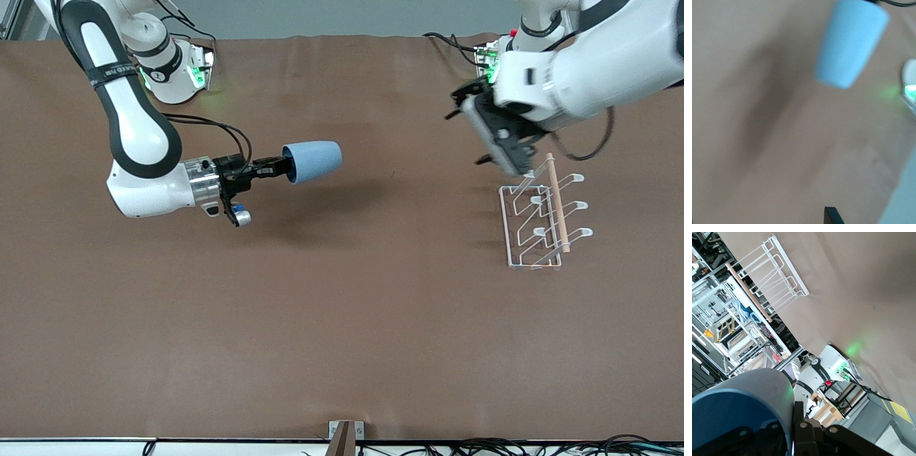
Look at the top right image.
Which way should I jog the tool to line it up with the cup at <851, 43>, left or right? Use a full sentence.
To bring the tool in line with the cup at <851, 43>, nudge it right.
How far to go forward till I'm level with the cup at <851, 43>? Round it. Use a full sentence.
The forward offset of the cup at <851, 43> from the gripper's fingertips along the gripper's axis is 0.22 m.
